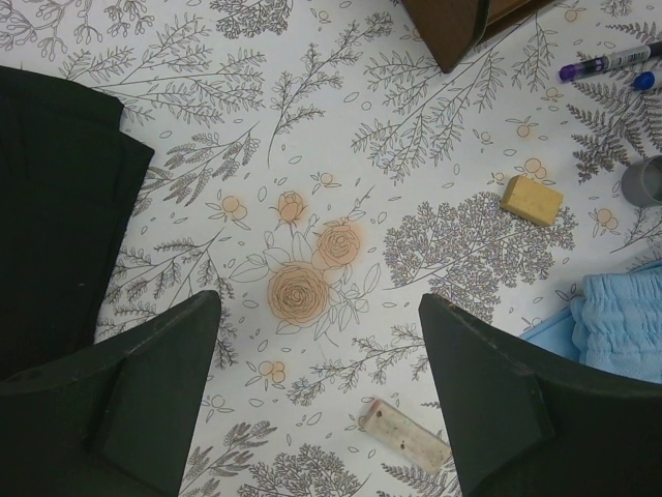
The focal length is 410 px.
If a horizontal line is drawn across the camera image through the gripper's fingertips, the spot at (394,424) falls below it.
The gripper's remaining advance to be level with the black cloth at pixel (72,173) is 0.111 metres.
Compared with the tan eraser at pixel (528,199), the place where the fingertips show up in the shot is lower.
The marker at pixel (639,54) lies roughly 0.287 metres from the fingertips.
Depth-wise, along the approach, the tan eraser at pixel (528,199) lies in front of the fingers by 0.110 metres.
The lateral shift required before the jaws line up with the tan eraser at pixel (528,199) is 0.132 metres to the right.
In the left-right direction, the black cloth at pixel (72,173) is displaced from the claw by 0.152 metres to the left.
